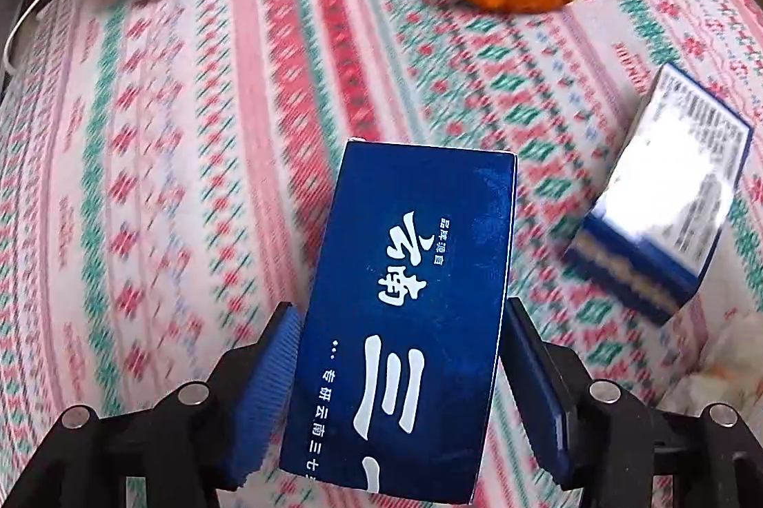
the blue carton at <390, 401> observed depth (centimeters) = 10.0
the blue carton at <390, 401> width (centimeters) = 5.2
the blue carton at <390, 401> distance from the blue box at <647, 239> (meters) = 0.109
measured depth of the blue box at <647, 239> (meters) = 0.139
